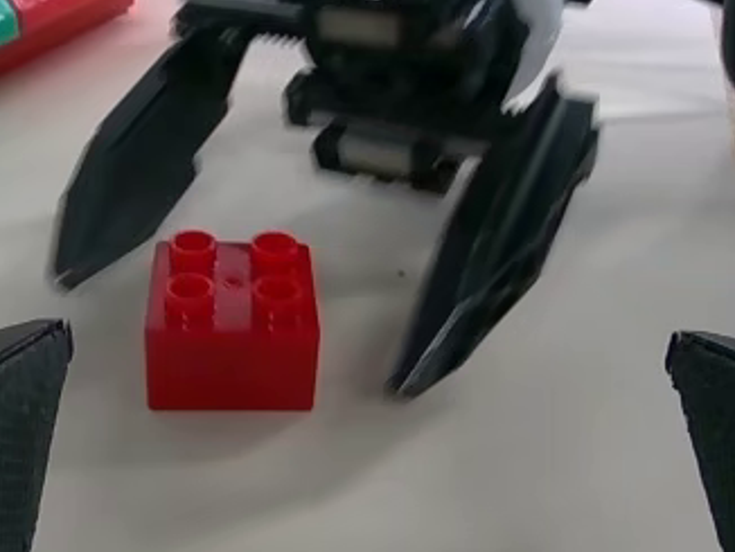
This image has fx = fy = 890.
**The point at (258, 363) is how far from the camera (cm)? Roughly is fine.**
I'd estimate 16 cm.

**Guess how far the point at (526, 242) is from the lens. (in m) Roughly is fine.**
I'd estimate 0.17 m.

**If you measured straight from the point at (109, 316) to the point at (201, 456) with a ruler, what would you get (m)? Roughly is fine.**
0.05 m or so.

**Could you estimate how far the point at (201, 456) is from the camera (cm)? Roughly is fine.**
Maybe 16 cm.

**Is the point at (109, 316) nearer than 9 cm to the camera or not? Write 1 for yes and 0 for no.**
0

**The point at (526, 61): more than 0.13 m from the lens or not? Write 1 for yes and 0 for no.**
1

